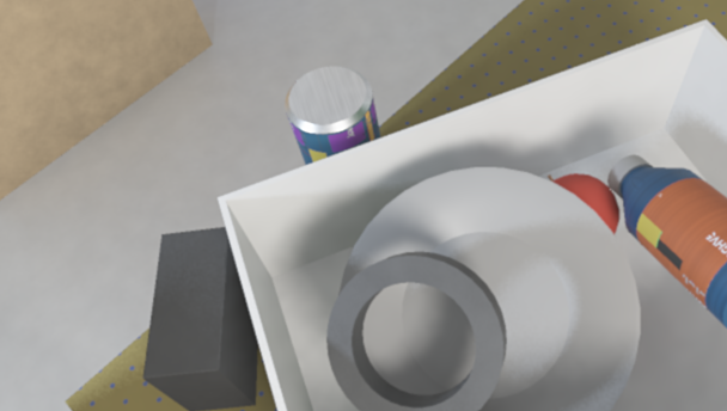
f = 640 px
depth of the box seen at (201,325):
433 millimetres
the spot at pixel (148,233) distance from lens:
1661 millimetres
the spot at pixel (605,337) z-depth:
401 millimetres
depth to the spot at pixel (411,294):
438 millimetres
